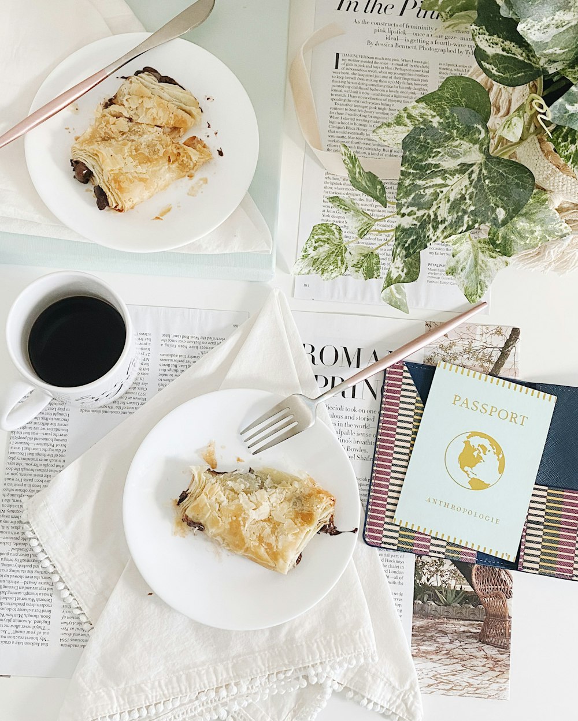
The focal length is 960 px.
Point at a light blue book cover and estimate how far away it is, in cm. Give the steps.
Position in the image: (475, 460)
Endpoints: (456, 542), (493, 376)
Size in pixels = √((493 − 456)² + (542 − 376)²) = 170 px
Actual size ≈ 12.8 cm
Depth = focal length × actual size / size in pixels = 960 × 12.8 / 170 = 72.3 cm
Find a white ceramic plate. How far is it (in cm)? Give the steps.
Position in the image: (205, 560)
Endpoints: (174, 408), (289, 619)
Size in pixels = √((289 − 174)² + (619 − 408)²) = 240 px
Actual size ≈ 17.1 cm
Depth = focal length × actual size / size in pixels = 960 × 17.1 / 240 = 68.4 cm
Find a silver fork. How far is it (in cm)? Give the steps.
Position in the image: (305, 406)
Endpoints: (244, 443), (487, 304)
Size in pixels = √((487 − 244)² + (443 − 304)²) = 280 px
Actual size ≈ 20.1 cm
Depth = focal length × actual size / size in pixels = 960 × 20.1 / 280 = 68.9 cm
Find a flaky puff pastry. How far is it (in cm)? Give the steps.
Position in the image: (257, 513)
Endpoints: (179, 499), (329, 525)
Size in pixels = √((329 − 179)² + (525 − 499)²) = 152 px
Actual size ≈ 10.7 cm
Depth = focal length × actual size / size in pixels = 960 × 10.7 / 152 = 67.6 cm
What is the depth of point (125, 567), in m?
0.69
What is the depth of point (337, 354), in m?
0.73
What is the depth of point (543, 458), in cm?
72.3
